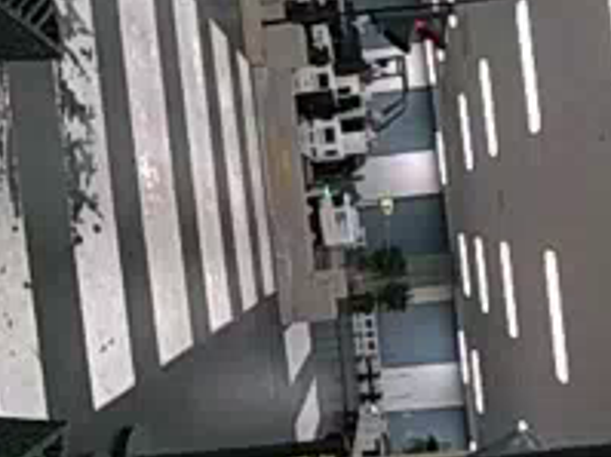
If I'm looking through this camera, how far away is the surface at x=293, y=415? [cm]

Depth: 664 centimetres.

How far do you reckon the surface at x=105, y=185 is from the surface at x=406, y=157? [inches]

They're about 448 inches apart.

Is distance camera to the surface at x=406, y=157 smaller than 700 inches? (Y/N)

Y.

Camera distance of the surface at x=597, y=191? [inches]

The camera is 187 inches from the surface at x=597, y=191.

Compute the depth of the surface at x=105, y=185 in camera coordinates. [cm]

About 280 centimetres.

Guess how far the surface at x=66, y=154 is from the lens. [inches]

About 98 inches from the camera.

